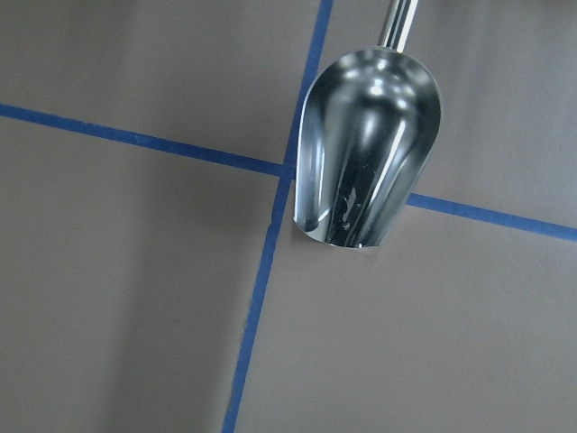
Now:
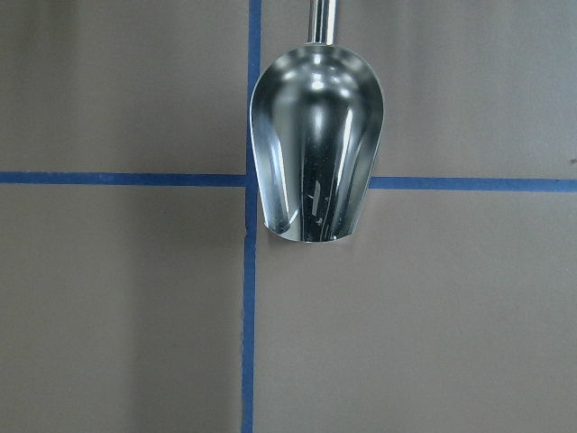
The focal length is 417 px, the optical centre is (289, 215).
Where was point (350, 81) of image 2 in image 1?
[410, 93]
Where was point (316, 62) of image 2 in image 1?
[380, 67]
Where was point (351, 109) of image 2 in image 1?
[404, 121]
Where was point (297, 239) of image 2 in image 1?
[321, 240]
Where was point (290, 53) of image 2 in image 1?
[358, 53]
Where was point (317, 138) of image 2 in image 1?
[363, 143]
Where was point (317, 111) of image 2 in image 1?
[370, 116]
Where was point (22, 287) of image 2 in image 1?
[35, 231]
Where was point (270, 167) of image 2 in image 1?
[311, 162]
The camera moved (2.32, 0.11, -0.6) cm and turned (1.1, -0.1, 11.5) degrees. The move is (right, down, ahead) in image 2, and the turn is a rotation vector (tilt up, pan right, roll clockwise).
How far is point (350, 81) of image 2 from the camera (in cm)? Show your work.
In image 1: (410, 93)
Lens distortion: small
Corrected for the turn = (410, 93) rotated by (-1.1, 0.1, -11.5) degrees = (384, 80)
Shift in x = 384 - 350 = 34 px
Pixels from centre = 384 - 289 = 95 px
Depth = (focal length * move right - pixels from centre * move ahead) / shift = (417 * 2.32 - 95 * (-0.6)) / 34 = (967.44 - (-57)) / 34 = 1024.44 / 34 = 30.1 cm
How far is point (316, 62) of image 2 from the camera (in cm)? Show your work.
In image 1: (380, 67)
Lens distortion: small
Corrected for the turn = (380, 67) rotated by (-1.1, 0.1, -11.5) degrees = (350, 61)
Shift in x = 350 - 316 = 34 px
Pixels from centre = 350 - 289 = 61 px
Depth = (focal length * move right - pixels from centre * move ahead) / shift = (417 * 2.32 - 61 * (-0.6)) / 34 = (967.44 - (-36.6)) / 34 = 1004.04 / 34 = 29.5 cm
